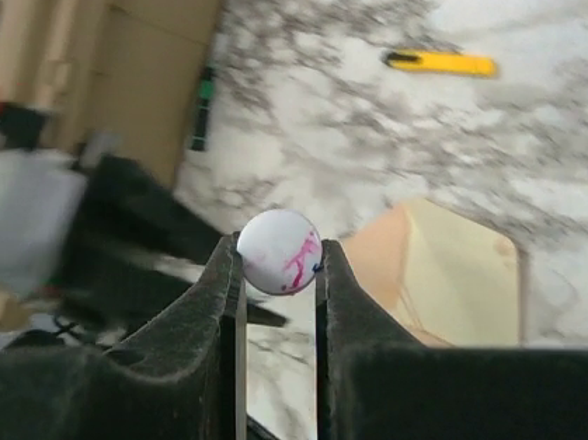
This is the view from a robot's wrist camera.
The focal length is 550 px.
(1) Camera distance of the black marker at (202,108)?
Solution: 619 millimetres.
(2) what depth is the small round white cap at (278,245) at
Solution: 127 millimetres.
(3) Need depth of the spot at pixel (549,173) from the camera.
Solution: 387 millimetres.
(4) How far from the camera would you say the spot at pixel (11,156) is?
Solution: 171 millimetres.
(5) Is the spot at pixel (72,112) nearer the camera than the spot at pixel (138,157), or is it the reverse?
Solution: The spot at pixel (72,112).
